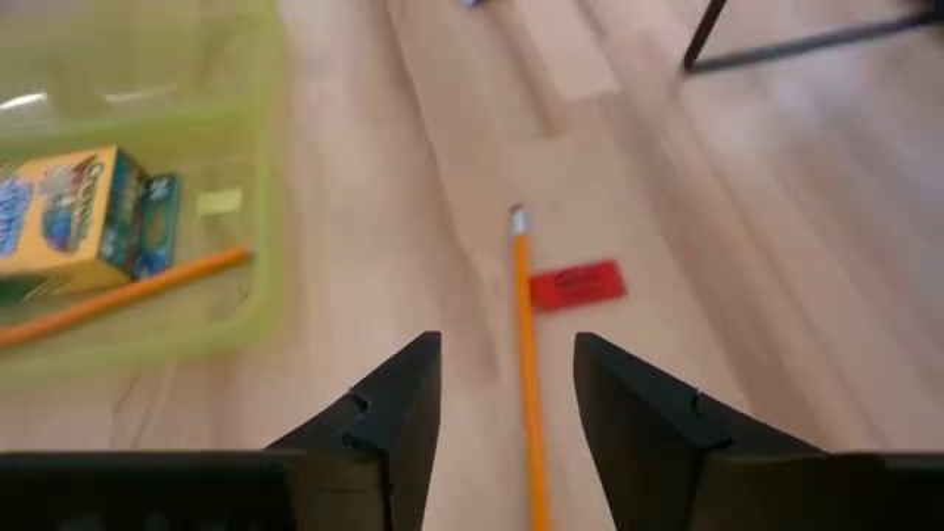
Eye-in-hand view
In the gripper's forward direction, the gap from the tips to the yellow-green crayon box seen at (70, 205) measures 0.136 meters.
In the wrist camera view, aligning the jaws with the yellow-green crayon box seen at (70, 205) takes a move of 0.209 meters to the left and 0.003 meters up.
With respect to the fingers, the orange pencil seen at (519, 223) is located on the right.
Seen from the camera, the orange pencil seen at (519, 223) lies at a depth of 0.266 meters.
